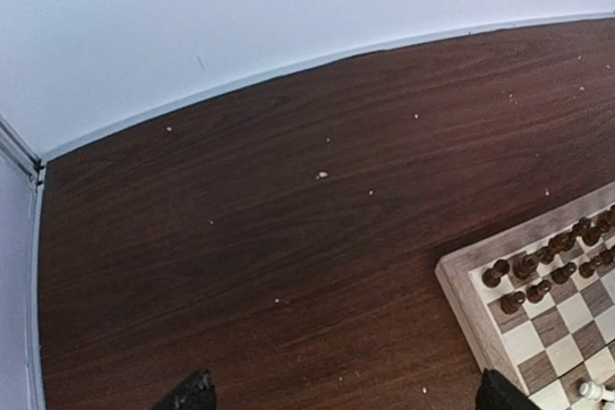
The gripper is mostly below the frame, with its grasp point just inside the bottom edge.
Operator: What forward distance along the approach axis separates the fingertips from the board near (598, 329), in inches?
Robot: To be level with the board, the gripper must still advance 5.7 in.
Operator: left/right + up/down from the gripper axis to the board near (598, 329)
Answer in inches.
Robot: In the gripper's own frame, pointing the fingers straight at the board near (598, 329) calls for a shift of 9.1 in to the right and 5.5 in down.
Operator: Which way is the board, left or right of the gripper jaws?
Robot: Relative to the gripper, the board is on the right.
